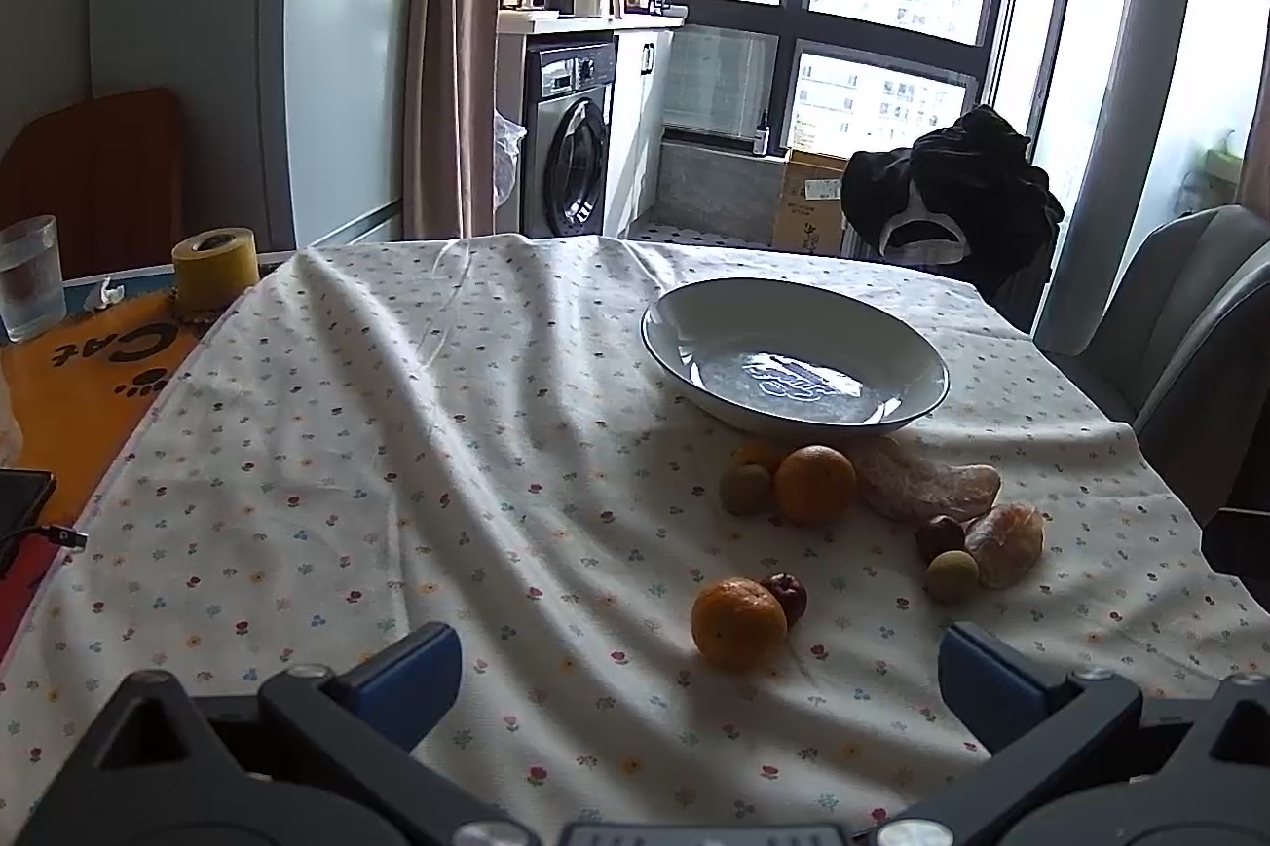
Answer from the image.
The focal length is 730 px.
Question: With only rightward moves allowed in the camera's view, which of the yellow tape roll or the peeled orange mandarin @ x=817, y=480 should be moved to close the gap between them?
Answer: The yellow tape roll

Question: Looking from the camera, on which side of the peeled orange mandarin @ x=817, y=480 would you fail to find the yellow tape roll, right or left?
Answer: Right

